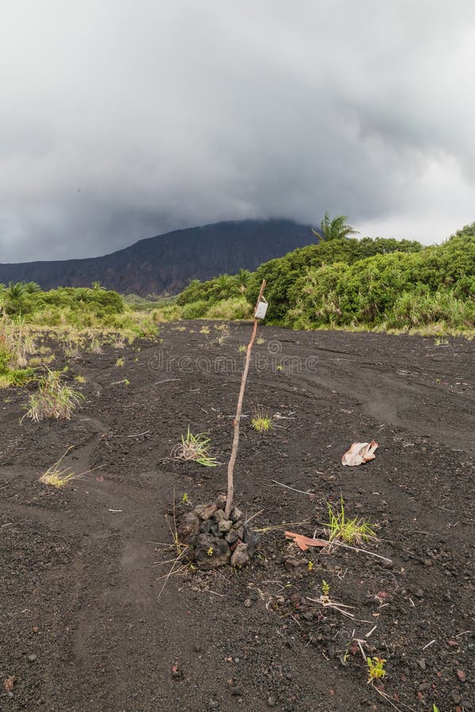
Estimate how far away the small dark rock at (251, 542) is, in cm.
250.2
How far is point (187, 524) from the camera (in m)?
2.582
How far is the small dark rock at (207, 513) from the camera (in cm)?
258.8
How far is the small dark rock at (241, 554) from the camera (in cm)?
238.9
